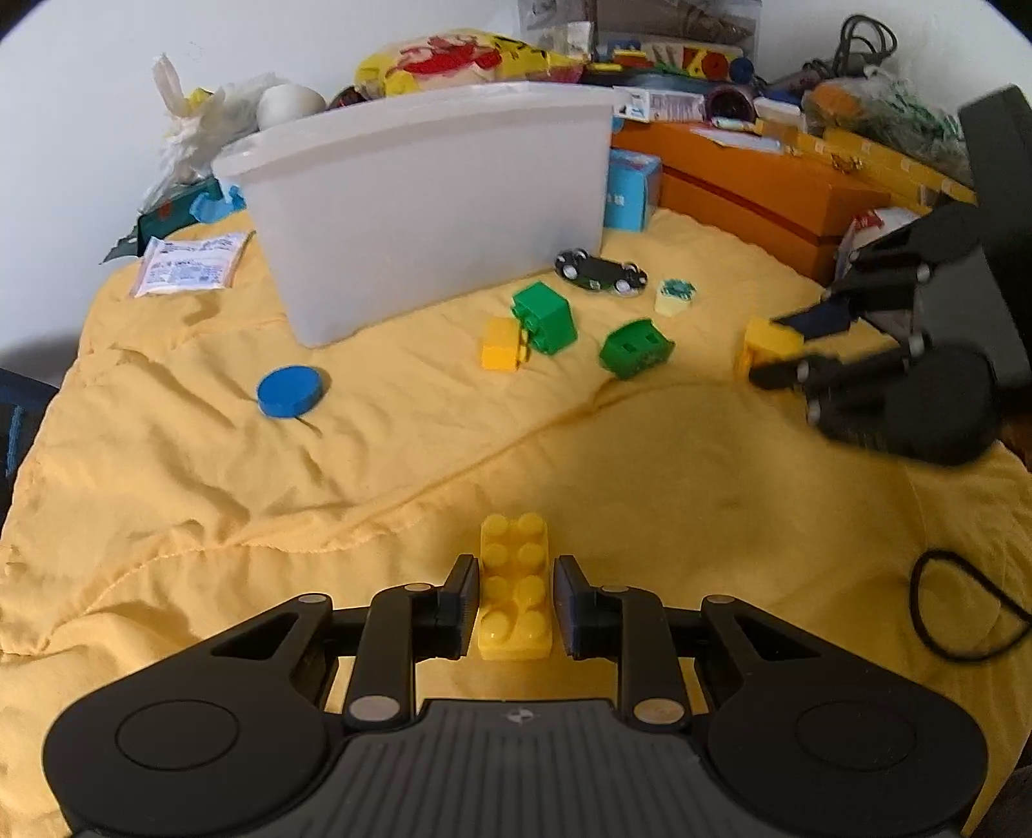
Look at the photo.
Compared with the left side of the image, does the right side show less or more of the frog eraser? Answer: More.
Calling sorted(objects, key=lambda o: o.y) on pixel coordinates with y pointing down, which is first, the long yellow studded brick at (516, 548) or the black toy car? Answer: The black toy car.
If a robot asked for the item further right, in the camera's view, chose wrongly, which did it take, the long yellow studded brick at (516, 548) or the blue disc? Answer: The blue disc.
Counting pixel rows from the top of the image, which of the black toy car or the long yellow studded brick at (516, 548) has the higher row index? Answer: The long yellow studded brick.
